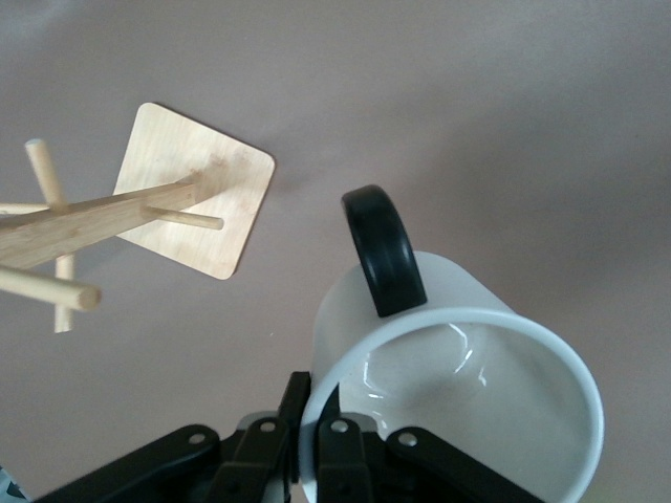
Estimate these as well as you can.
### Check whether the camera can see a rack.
yes

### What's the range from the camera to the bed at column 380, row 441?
I can't answer that: there isn't a bed in the photo.

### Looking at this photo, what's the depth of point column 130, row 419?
Estimated at 0.558 meters.

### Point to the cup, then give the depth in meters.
column 461, row 388, 0.195 meters

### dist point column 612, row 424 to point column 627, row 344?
About 0.120 meters, straight-line.

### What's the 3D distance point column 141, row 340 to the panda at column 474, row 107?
No panda in view, so I can't say.

